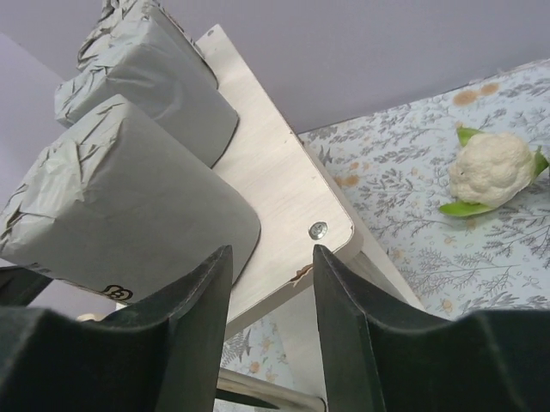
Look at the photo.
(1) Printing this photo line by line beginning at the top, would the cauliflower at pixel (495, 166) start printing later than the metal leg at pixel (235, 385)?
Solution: no
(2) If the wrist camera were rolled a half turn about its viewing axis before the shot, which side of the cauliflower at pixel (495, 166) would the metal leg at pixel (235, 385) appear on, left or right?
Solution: right
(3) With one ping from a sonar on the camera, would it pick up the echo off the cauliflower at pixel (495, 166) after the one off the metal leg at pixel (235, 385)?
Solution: yes
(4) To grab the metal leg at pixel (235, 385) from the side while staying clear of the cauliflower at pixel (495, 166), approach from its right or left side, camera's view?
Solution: left
